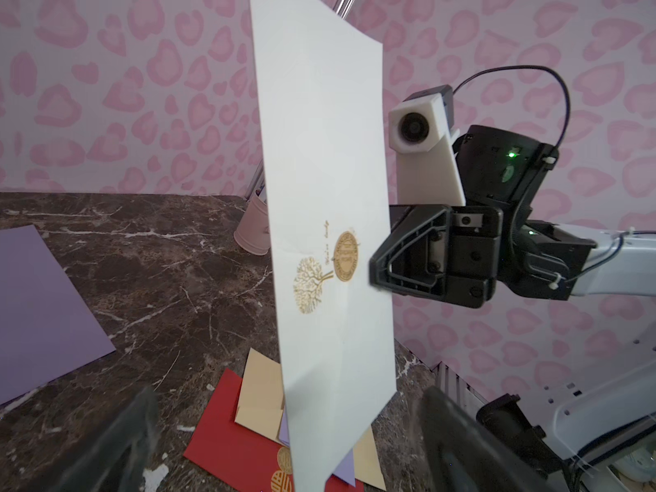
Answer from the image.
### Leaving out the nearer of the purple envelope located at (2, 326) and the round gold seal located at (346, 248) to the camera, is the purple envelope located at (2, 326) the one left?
yes

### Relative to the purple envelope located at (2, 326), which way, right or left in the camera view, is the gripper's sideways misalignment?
right

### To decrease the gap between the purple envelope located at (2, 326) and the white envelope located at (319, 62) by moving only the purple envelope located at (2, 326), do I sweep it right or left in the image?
right

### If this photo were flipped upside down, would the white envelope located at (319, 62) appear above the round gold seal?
no

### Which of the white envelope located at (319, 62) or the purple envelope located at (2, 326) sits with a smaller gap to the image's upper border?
the white envelope

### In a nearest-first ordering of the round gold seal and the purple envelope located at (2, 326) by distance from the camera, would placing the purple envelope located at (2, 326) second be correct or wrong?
correct

